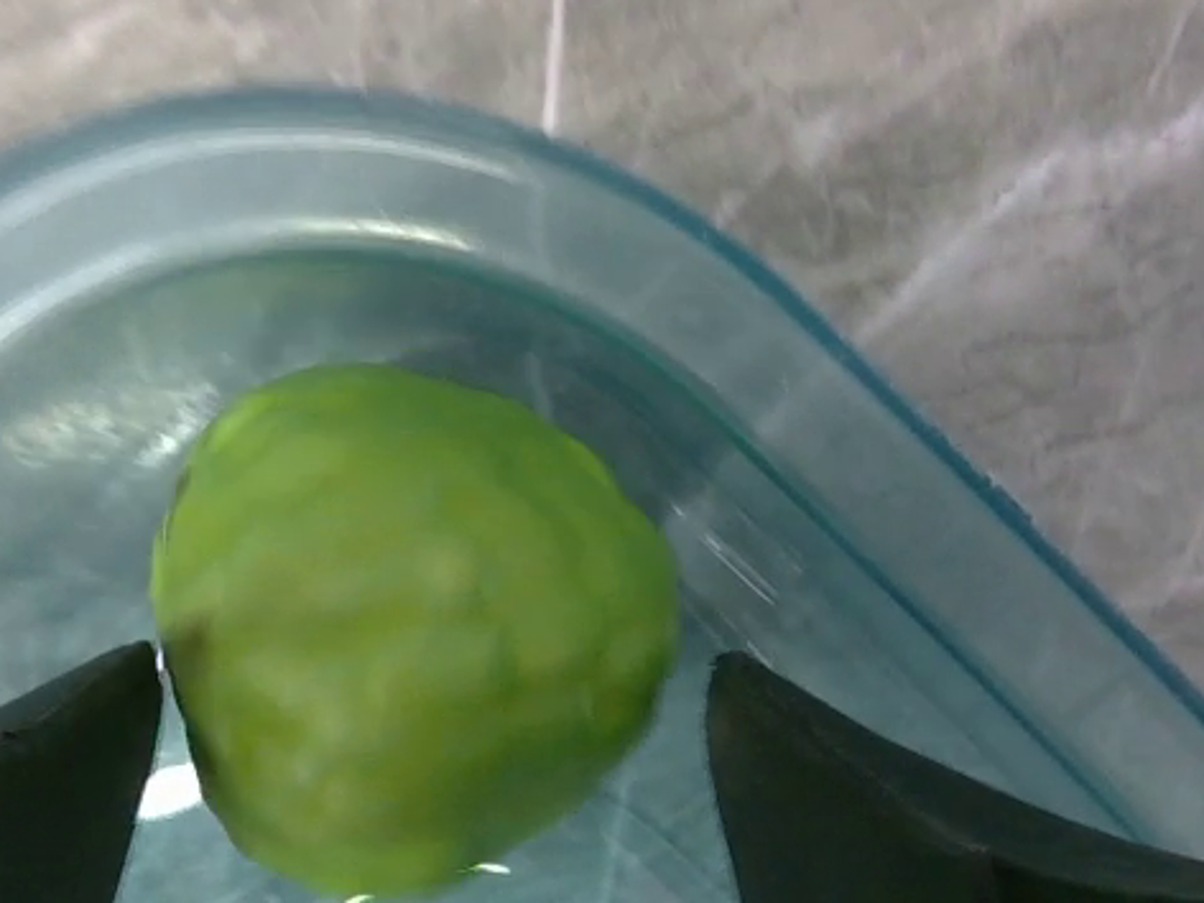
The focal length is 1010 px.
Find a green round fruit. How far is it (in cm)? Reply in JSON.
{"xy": [417, 613], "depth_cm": 12.1}
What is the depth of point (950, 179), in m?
0.15
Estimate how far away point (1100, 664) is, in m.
0.17
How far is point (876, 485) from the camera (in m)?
0.17
